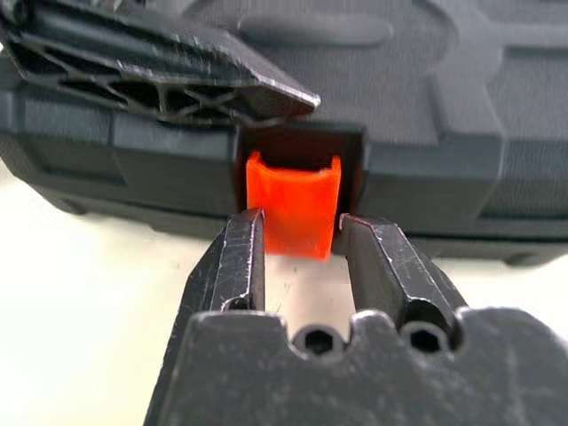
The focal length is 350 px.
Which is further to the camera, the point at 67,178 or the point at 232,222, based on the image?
the point at 67,178

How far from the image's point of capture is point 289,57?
0.122 metres

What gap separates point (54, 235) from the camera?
0.487 ft

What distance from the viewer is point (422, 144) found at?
0.327 ft

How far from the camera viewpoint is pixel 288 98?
8.9cm

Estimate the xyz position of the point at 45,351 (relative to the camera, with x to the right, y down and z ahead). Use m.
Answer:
(-0.083, 0.050, 0.123)

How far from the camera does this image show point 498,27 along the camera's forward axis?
0.421ft

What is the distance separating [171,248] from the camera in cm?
14.5

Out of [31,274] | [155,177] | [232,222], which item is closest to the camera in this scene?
[232,222]

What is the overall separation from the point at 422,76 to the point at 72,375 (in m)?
0.154

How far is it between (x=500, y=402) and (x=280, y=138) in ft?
0.273

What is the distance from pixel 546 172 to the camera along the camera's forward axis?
0.099 meters

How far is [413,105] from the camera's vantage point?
108mm

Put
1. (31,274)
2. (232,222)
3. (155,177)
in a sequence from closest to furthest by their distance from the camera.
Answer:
(232,222) < (155,177) < (31,274)

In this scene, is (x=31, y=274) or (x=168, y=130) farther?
(x=31, y=274)

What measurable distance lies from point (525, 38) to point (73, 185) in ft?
0.555

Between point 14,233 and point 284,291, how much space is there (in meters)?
0.117

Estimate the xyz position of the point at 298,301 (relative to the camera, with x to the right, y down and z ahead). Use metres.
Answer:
(0.007, 0.035, 0.136)

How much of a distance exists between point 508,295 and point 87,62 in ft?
0.539

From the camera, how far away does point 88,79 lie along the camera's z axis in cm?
8.8

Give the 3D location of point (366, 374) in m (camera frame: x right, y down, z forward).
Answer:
(0.012, 0.022, 0.048)

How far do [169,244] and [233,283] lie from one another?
0.292 feet

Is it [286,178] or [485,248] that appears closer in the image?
[286,178]
